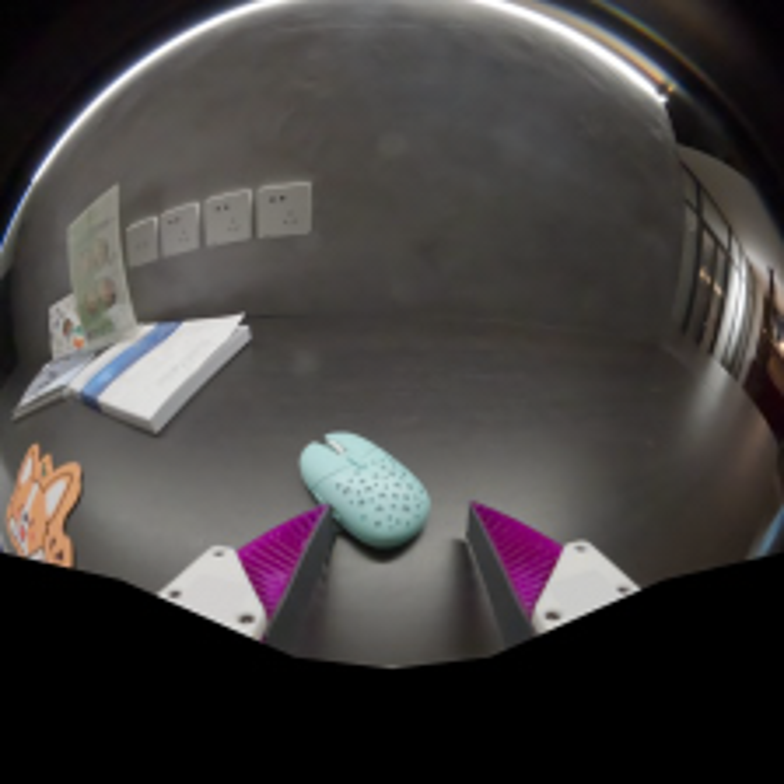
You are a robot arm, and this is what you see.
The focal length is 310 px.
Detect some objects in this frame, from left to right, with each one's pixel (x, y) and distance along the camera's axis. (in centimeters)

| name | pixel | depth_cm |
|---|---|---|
| white paper stack | [145, 379] | 28.4 |
| white wall socket | [180, 229] | 37.7 |
| white wall socket | [225, 218] | 38.7 |
| white wall socket | [281, 211] | 40.0 |
| mint green computer mouse | [365, 488] | 17.8 |

